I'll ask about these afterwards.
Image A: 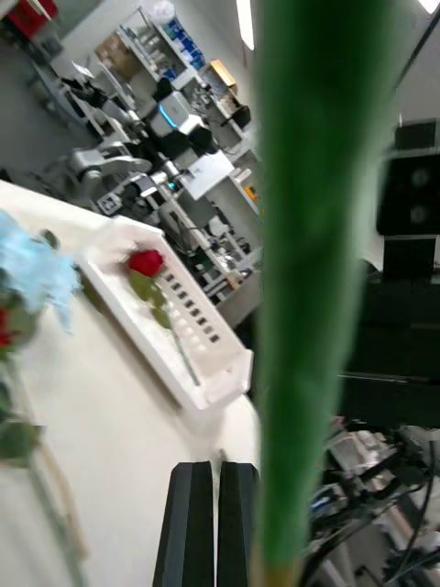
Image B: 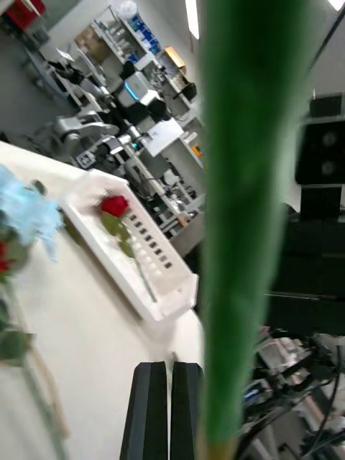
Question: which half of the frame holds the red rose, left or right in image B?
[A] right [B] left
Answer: B

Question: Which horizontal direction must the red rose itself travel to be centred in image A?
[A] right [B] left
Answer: A

